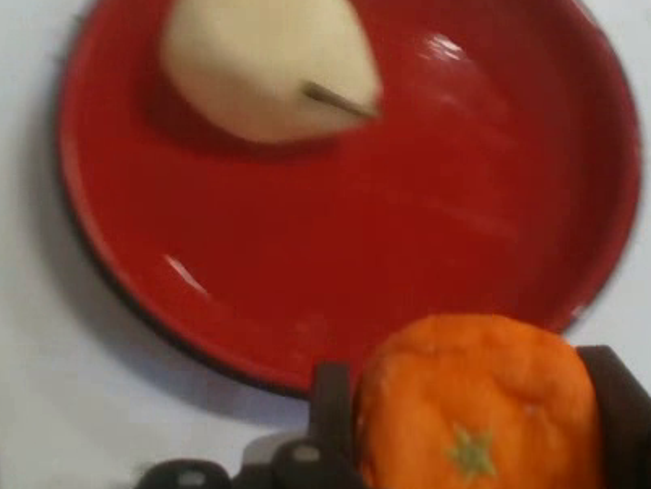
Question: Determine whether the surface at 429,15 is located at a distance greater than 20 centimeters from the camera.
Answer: yes

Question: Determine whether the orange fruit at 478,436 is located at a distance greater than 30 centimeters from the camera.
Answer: no

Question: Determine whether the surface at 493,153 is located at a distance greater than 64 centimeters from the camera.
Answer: no

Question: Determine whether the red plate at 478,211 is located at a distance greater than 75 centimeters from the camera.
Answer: no

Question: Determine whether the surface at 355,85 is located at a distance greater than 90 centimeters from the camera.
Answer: no

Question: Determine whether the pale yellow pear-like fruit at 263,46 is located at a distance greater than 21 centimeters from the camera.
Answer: yes

